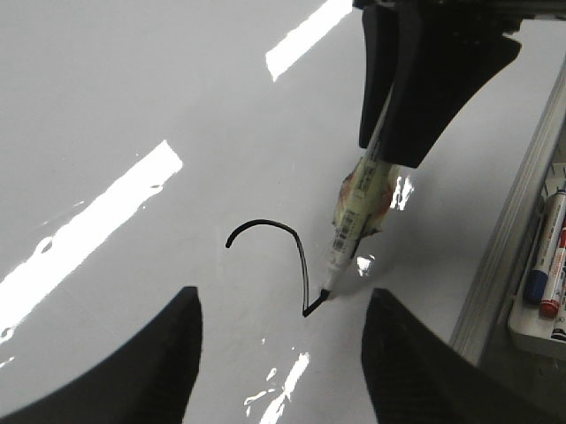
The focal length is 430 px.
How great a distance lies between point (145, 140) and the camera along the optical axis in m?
0.272

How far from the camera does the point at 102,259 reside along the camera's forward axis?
0.743 ft

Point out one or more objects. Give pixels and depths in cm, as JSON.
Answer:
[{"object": "rail", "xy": [514, 230], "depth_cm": 30.3}]

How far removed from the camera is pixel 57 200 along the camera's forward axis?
0.237 metres

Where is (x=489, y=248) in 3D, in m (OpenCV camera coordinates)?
(0.138, 0.036, 0.294)

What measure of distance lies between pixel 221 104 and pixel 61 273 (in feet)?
0.488

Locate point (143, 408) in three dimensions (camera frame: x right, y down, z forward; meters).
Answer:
(-0.022, 0.034, 0.070)

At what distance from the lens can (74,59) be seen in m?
0.290

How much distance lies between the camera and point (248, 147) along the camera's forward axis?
290mm

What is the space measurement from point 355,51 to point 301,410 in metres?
0.283

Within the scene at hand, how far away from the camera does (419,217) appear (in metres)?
0.295

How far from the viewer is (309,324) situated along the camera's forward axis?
23.6 centimetres

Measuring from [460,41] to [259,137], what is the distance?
0.148 metres

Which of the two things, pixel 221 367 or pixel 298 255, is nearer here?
pixel 221 367

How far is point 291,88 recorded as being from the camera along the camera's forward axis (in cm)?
33.1

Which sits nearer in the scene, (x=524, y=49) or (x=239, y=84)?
(x=239, y=84)

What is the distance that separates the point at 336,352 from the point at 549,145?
0.257m
